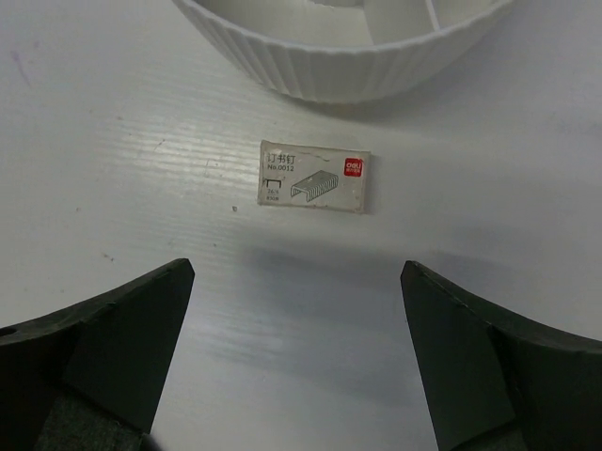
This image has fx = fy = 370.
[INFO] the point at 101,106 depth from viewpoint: 19.5 centimetres
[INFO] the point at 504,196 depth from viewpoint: 18.9 centimetres
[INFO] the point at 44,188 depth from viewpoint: 20.1 centimetres
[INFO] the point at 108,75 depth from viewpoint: 19.3 centimetres
